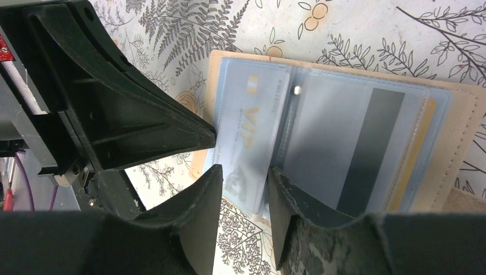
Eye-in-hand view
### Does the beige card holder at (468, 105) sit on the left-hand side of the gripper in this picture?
No

